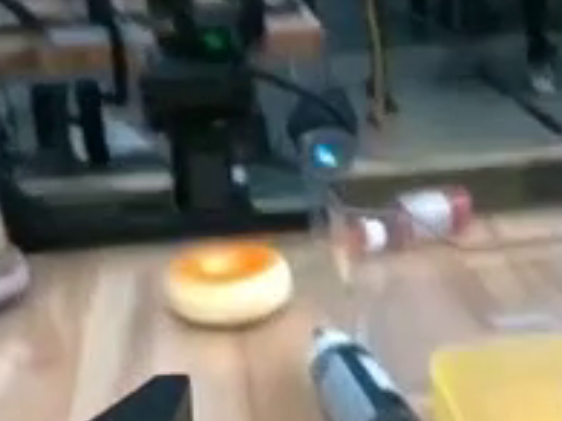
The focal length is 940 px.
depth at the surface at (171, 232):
0.739 meters
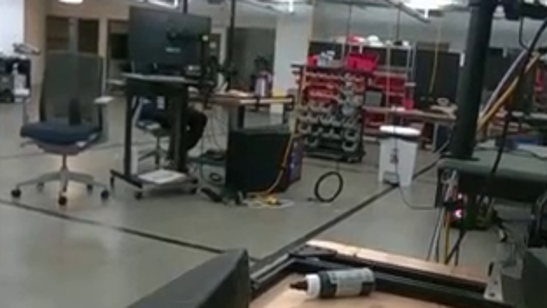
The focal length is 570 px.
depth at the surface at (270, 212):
4.515 meters
